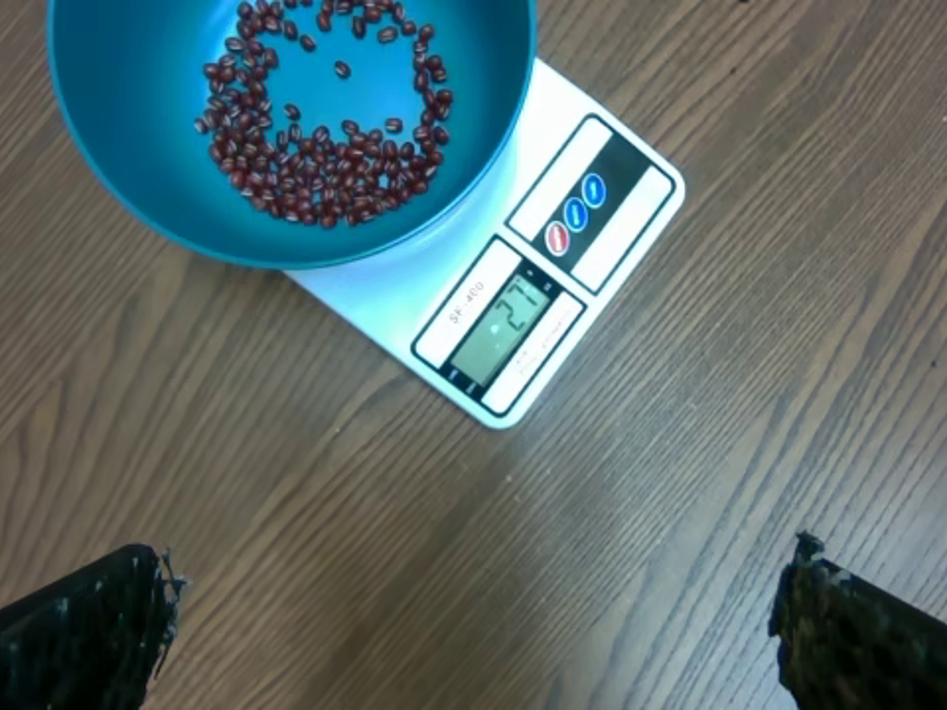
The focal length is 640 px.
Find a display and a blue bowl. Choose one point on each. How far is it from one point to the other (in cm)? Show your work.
Display: pixel (506, 324), depth: about 30.0 cm
Blue bowl: pixel (133, 48), depth: about 25.2 cm
Offset across the image: about 18.4 cm
Depth offset = 30.0 - 25.2 = 4.8 cm
Straight-line distance = sqrt(offset across the image^2 + depth offset^2) = sqrt(18.4^2 + 4.8^2) = 19.0 cm
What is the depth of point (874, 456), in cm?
31.7
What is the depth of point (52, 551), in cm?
31.1
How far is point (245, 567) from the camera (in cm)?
31.2
